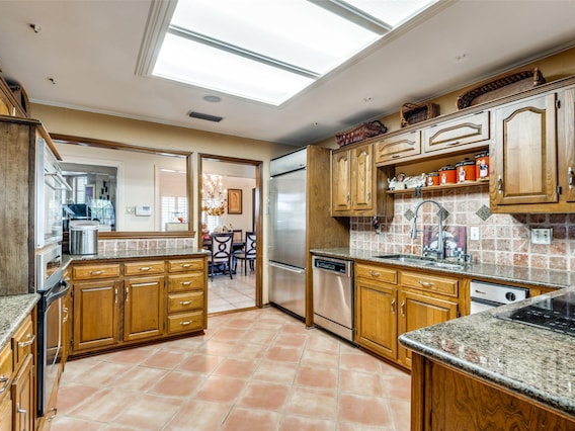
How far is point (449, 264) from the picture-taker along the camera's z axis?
8.41 feet

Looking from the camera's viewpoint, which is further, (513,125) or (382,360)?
(382,360)

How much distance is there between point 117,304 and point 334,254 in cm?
210

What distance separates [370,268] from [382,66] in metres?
1.65

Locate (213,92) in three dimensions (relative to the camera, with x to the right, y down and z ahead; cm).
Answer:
(-66, -109, 275)

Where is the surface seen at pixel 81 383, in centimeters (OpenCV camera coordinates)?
(-152, 124, 226)

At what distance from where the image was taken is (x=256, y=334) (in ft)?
10.8

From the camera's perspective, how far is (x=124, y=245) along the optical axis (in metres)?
3.38

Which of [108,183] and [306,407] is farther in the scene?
[108,183]

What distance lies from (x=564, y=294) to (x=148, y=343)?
3.13 m

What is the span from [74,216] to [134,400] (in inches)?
95.7

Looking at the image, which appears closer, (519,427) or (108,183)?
(519,427)

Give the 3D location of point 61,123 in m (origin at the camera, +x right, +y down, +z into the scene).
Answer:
(-2.27, -0.92, 3.06)

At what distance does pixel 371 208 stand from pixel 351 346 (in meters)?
1.35

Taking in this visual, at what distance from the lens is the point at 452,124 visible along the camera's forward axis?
2.51 metres

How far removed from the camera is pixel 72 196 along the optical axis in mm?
3773

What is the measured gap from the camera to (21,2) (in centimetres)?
162

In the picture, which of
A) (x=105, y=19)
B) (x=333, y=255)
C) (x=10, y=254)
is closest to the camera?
(x=10, y=254)

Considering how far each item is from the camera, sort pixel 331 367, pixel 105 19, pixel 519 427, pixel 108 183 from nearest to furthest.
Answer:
pixel 519 427, pixel 105 19, pixel 331 367, pixel 108 183

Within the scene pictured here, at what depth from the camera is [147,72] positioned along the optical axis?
2360 mm

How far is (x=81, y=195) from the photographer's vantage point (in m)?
3.85

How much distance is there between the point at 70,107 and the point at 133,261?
5.58 feet

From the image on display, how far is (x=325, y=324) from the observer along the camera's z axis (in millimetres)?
3347
